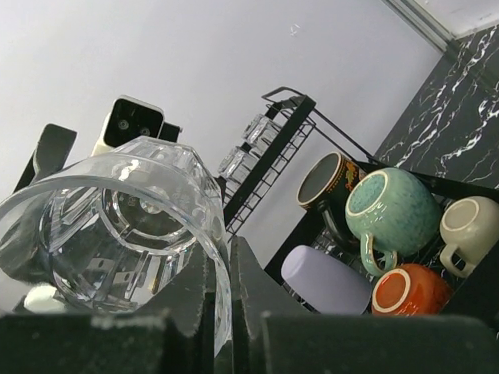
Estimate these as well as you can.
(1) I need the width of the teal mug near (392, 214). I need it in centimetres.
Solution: Around 10.0 centimetres across.
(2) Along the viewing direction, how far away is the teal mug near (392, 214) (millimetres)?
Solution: I'd estimate 461 millimetres.
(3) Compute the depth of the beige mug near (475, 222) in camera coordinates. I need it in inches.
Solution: Looks like 14.5 inches.
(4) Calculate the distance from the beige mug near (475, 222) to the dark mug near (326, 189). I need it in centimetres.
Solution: Somewhere around 21.3 centimetres.
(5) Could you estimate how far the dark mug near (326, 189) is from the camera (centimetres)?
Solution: Approximately 55.6 centimetres.
